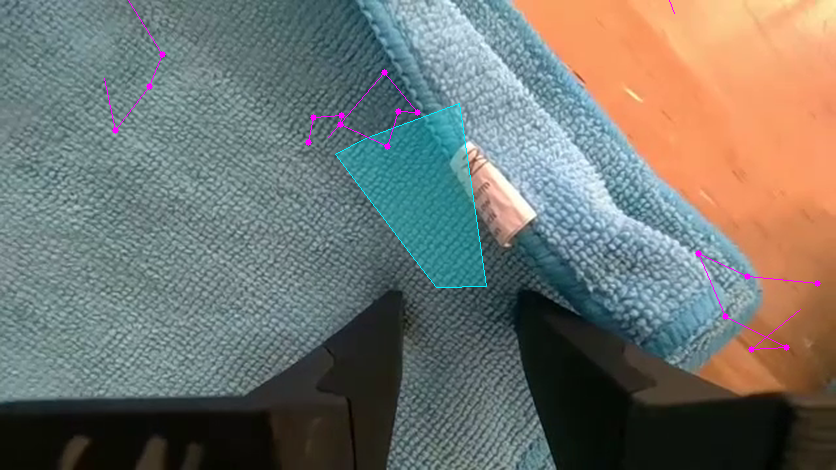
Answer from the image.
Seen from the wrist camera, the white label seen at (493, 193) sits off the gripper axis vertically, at 3.1 cm up.
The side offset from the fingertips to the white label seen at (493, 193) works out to 0.4 cm right.
